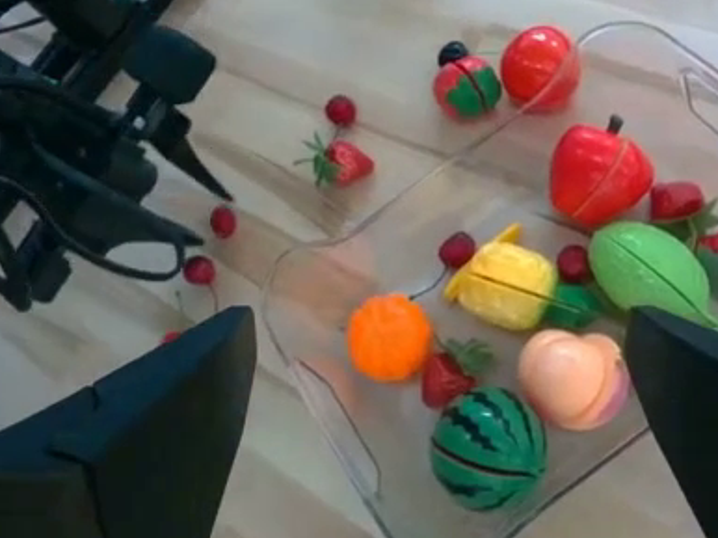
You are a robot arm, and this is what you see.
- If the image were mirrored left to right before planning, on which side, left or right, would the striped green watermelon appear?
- left
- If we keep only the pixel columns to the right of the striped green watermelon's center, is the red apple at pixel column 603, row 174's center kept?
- yes
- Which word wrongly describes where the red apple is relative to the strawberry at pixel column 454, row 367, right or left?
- left
